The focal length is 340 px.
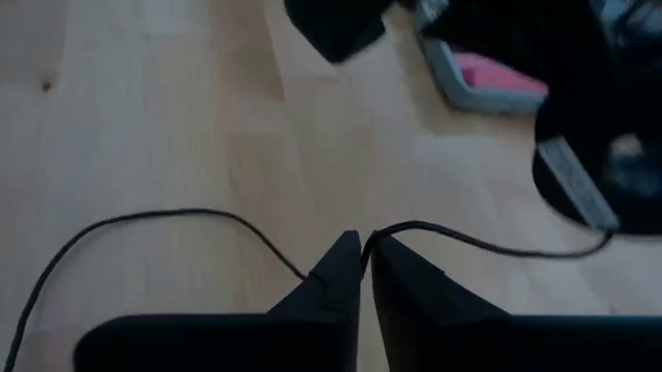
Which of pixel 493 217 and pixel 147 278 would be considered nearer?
pixel 147 278

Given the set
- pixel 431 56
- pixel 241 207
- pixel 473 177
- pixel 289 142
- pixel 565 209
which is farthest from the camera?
pixel 431 56

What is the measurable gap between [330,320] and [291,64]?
0.237 m

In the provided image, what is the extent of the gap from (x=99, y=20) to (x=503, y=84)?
294 millimetres

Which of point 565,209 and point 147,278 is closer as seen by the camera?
point 565,209

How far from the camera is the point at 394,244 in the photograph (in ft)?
0.301

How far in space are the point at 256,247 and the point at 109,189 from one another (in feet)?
0.259

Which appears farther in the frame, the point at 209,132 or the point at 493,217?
the point at 493,217

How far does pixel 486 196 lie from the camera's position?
0.770 feet

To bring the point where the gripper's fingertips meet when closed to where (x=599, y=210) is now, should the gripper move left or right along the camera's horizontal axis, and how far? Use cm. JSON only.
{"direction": "right", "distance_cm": 9.0}

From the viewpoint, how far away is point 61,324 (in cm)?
13.5

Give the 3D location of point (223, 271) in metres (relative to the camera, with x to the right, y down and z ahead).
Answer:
(-0.054, 0.041, 0.163)

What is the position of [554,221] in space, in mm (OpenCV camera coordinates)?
(160, 25, 241)

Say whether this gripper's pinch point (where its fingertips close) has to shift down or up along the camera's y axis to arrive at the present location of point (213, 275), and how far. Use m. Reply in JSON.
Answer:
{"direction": "down", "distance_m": 0.024}

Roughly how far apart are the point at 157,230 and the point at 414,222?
0.143 meters

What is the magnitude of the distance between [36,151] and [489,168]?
0.278m

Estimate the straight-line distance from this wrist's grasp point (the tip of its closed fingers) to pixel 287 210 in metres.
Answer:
0.087

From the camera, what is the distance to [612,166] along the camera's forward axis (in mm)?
118

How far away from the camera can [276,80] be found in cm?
23.5

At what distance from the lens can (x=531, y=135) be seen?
28.4cm

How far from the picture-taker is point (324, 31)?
0.244ft

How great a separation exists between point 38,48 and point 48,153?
0.077m

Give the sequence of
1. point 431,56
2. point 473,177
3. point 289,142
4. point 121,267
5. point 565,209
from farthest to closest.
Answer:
1. point 431,56
2. point 473,177
3. point 289,142
4. point 121,267
5. point 565,209

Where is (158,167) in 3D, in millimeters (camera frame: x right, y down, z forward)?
(-94, -10, 180)

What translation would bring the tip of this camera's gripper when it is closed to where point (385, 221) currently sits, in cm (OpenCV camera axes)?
(2.0, 0.2, 9.3)

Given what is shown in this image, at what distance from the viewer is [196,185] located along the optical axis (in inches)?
7.12

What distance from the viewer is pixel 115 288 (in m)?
0.147
